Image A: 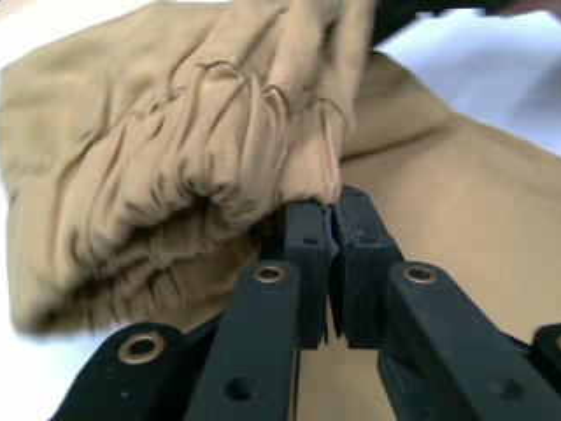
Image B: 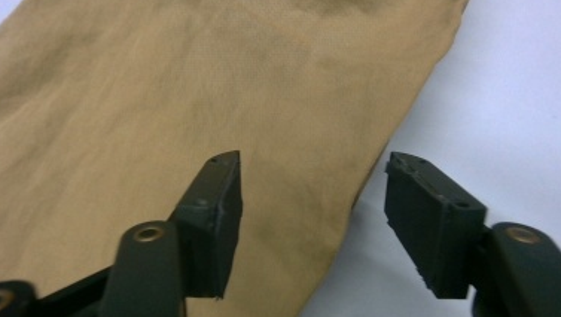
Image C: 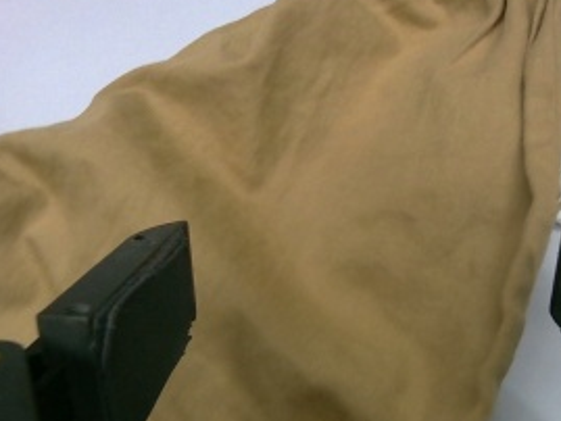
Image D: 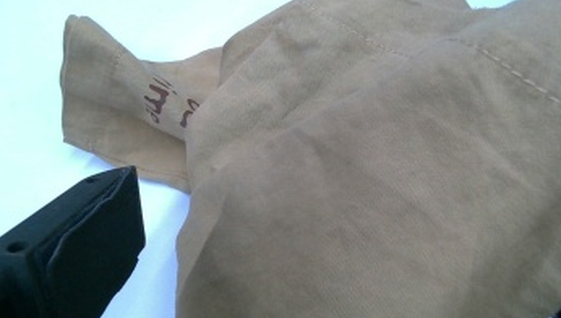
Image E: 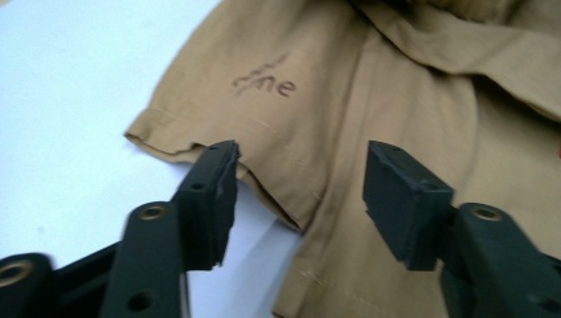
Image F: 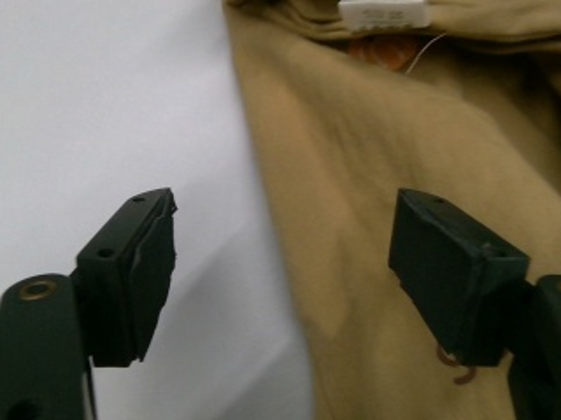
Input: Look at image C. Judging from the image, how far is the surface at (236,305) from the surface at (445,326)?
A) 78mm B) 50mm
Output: B
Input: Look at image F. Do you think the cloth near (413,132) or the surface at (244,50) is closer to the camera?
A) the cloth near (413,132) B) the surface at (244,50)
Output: A
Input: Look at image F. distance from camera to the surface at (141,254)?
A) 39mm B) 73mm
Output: B
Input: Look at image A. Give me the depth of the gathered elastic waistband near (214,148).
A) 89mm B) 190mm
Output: A
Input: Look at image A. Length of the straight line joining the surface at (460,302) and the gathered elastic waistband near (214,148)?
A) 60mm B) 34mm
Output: A
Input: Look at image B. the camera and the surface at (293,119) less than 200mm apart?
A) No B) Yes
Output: B
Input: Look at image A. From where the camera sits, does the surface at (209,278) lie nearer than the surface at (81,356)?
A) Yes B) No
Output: A
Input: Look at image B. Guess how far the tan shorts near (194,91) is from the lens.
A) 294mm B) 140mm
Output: B
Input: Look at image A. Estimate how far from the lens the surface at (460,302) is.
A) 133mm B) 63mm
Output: B
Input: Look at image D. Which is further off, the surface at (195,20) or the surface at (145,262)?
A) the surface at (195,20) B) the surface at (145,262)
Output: A
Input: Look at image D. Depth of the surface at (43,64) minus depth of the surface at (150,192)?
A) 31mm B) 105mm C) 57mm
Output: C
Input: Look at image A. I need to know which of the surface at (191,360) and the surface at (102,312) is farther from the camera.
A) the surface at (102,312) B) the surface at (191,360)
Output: A
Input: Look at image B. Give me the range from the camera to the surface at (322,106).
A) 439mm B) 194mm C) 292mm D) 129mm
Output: D
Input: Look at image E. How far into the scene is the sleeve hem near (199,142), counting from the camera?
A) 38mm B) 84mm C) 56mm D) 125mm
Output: D
